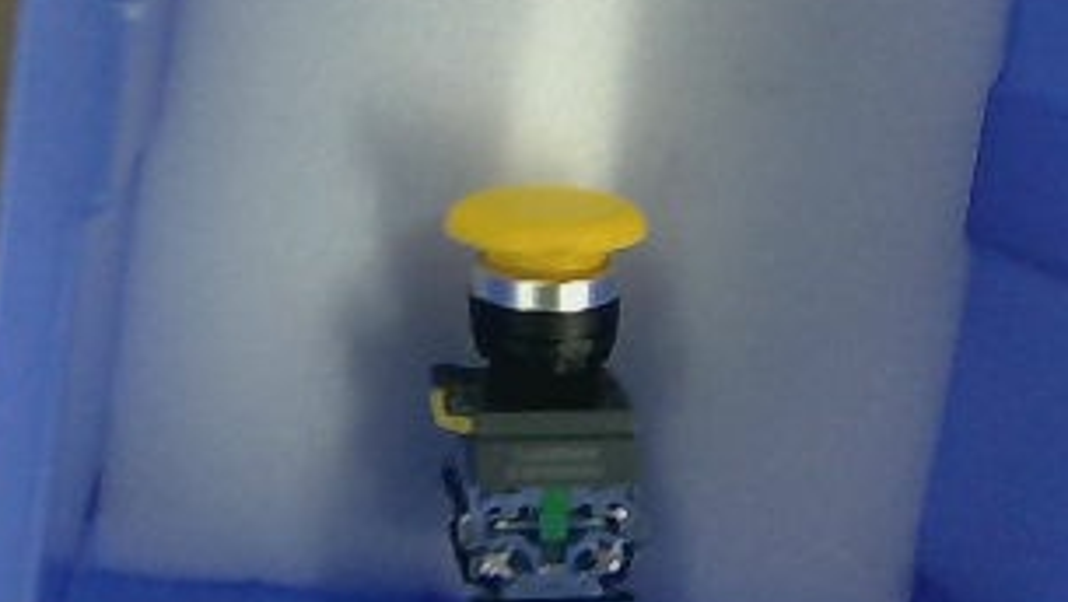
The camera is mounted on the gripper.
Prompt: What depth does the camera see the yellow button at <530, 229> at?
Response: Depth: 30.6 centimeters.

